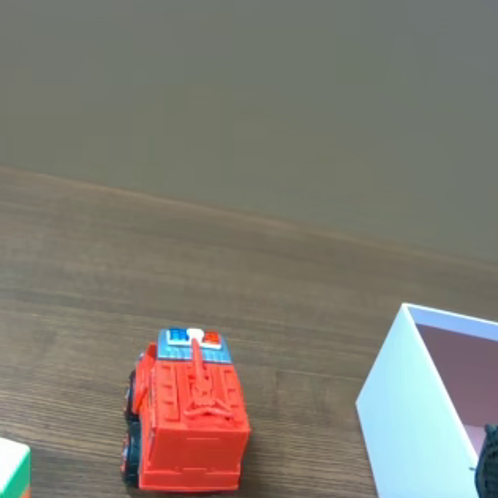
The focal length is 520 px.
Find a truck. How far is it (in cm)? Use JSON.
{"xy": [187, 413], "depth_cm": 24.3}
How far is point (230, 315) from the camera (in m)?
0.435
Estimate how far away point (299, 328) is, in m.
0.442
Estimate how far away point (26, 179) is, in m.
0.573
